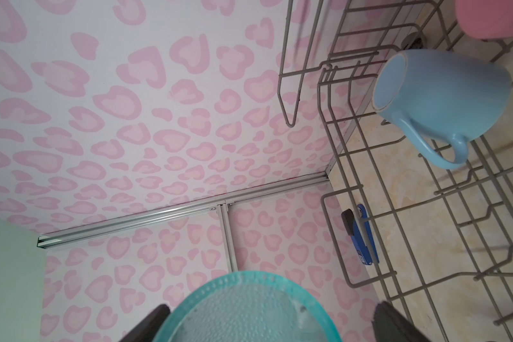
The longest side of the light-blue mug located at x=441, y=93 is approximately twelve centimetres.
